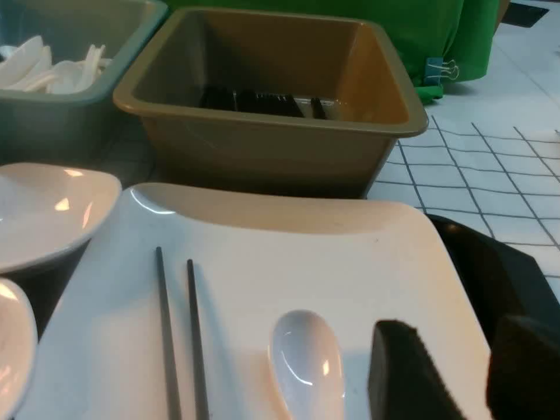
| the surface at (310, 278) depth from viewpoint | 36 cm |
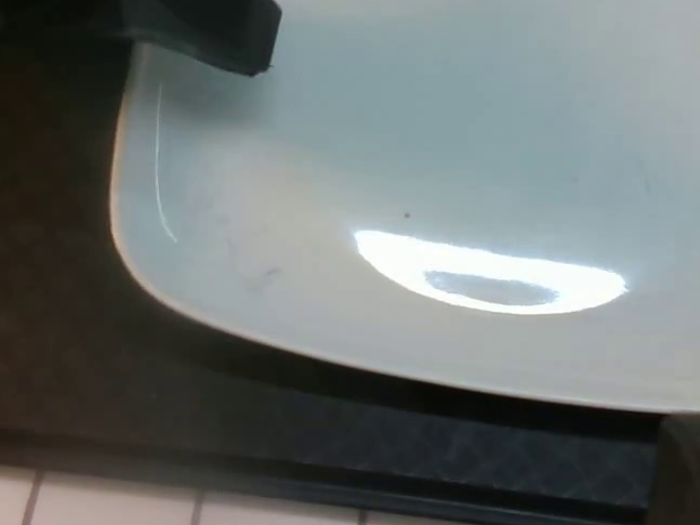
| the surface at (271, 379) depth from viewpoint | 30 cm |
